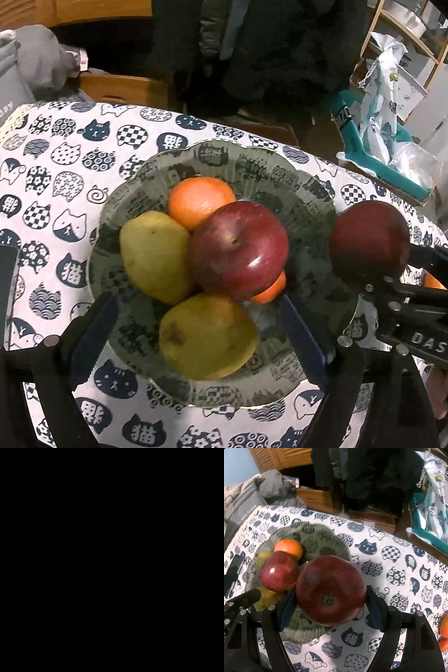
Input: So how far away from us is the red apple seen at (238, 250) in this picture?
Output: 0.137 m
Input: Camera-to-grey patterned plate seen at (306, 204) range?
Output: 0.244 m
Input: Does the surface at (270, 418) sit beyond the 0.08 m mark from the camera? Yes or no?
Output: yes
Input: What is the distance between the red apple seen at (238, 250) and the surface at (34, 322), measured point to point?
Output: 0.208 m
Input: Which of these is closer to the viewer: the surface at (168, 216) or the surface at (228, 146)?
Output: the surface at (168, 216)
Input: What depth does the camera see the surface at (34, 322) at?
Output: 0.149 m
Input: What depth would a depth sensor at the camera report for the surface at (323, 149)?
Output: 0.526 m
